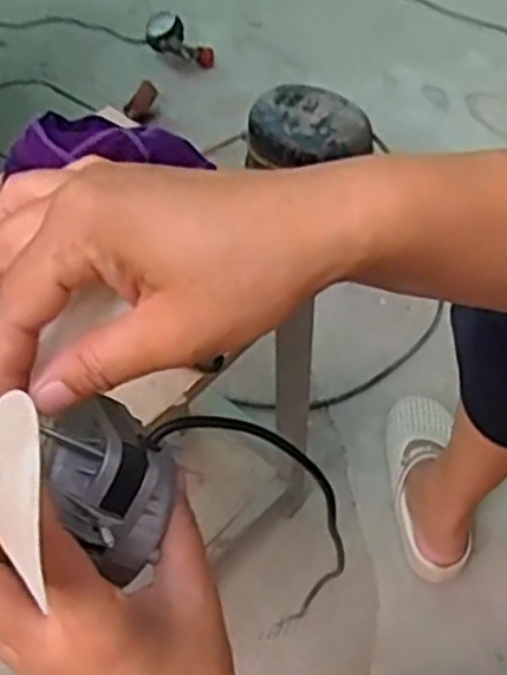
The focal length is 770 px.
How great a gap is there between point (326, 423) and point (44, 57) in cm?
91.8

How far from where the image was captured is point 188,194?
0.886 feet

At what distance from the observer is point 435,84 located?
145.3cm

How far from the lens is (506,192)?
301mm

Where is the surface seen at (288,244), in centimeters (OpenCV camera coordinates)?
(1.3, -2.9, 26.7)

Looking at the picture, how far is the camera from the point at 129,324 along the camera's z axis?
0.275 m

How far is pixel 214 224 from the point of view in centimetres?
26.5

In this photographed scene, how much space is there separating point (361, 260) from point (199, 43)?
130.4 centimetres

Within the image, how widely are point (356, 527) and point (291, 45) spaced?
3.188 ft

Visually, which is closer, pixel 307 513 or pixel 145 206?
pixel 145 206

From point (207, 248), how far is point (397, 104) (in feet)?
4.171

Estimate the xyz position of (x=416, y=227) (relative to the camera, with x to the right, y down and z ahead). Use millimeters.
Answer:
(58, -37, 279)

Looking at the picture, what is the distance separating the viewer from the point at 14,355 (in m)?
0.281

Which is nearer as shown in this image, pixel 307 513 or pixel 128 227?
pixel 128 227

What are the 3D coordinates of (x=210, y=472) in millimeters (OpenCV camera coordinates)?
(-54, 177, 992)

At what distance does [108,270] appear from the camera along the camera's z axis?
0.268 m

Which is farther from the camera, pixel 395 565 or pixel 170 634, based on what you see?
pixel 395 565

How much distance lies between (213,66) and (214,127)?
5.60 inches

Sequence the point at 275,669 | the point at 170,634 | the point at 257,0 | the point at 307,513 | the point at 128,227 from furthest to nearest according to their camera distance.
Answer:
the point at 257,0 → the point at 307,513 → the point at 275,669 → the point at 170,634 → the point at 128,227

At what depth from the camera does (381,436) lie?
0.987 meters

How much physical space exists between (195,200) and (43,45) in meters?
1.369

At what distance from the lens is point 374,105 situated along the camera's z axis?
147.1 centimetres

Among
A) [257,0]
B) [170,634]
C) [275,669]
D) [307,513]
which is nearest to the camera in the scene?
[170,634]
